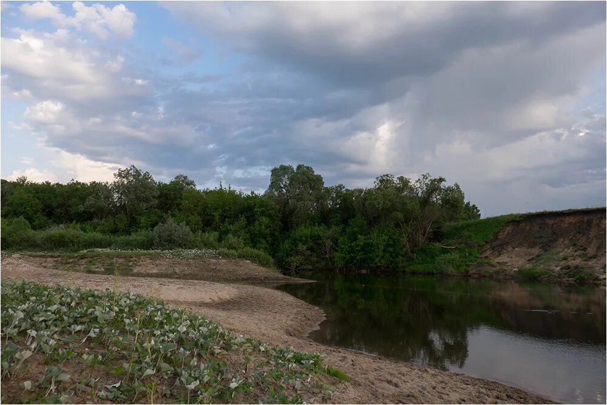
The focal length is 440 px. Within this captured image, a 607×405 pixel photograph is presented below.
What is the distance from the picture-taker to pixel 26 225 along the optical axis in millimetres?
49688

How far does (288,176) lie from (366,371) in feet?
192

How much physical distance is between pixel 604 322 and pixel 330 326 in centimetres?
1330

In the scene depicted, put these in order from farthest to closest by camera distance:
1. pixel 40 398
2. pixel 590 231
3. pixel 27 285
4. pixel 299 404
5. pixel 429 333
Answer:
pixel 590 231 > pixel 429 333 > pixel 27 285 > pixel 299 404 > pixel 40 398

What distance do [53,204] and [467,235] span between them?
62015mm

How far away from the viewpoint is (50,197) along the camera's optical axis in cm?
7044

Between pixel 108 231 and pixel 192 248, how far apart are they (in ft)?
74.9

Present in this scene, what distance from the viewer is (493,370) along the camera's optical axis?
13.3 meters

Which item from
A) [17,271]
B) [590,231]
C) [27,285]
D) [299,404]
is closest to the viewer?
[299,404]

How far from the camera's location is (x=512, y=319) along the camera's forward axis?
21.9 m

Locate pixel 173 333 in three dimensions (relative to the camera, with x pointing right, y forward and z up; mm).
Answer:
(-2420, 8141, -2425)

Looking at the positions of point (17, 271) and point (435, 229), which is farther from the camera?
point (435, 229)

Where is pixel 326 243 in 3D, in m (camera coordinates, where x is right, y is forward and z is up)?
(3.09, 57.84, -5.45)

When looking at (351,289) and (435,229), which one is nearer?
(351,289)

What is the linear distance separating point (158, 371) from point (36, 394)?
1.71 metres

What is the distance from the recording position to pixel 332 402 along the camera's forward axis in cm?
764

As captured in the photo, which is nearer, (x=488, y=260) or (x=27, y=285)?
(x=27, y=285)

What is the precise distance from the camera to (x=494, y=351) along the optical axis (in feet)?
51.1

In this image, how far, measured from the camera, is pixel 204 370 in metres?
6.76

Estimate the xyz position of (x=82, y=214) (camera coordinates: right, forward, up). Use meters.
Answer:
(-33.84, 67.00, -1.86)

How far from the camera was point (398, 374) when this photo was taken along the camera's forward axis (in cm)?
1113

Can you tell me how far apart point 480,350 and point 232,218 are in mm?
52082

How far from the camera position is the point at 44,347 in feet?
20.8
